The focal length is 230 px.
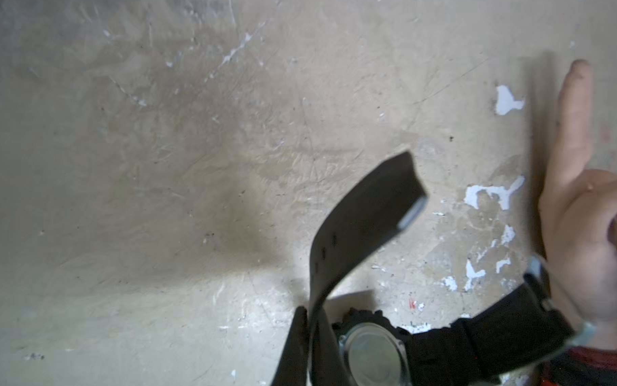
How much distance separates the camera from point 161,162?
12.0cm

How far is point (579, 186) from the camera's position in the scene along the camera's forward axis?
15.6cm

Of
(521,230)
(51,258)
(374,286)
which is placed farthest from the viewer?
(521,230)

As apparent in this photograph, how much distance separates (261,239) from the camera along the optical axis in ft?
0.444

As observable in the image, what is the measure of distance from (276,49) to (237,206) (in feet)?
0.284

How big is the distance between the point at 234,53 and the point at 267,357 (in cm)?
16.7

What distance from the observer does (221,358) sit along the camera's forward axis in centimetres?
13.5

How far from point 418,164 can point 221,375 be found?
17.5 centimetres

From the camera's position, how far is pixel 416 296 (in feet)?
0.542

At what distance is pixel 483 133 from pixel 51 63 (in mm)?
258

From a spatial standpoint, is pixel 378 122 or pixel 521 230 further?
pixel 521 230

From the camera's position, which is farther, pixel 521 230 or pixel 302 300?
pixel 521 230

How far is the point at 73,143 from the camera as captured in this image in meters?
0.110

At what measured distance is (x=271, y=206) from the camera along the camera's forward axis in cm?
13.5

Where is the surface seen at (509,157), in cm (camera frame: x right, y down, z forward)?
(15.9, -2.6, 17.8)

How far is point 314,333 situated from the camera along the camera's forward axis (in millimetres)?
80

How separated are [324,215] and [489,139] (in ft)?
0.462

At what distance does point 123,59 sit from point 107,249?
0.088 meters

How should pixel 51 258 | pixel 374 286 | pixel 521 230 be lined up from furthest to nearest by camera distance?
1. pixel 521 230
2. pixel 374 286
3. pixel 51 258

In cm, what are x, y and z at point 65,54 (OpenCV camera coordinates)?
(-11.2, -6.0, 10.7)

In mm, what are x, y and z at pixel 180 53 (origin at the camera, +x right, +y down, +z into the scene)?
(-66, -67, 118)

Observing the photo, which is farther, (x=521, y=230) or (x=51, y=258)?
(x=521, y=230)

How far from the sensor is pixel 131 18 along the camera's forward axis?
0.112m
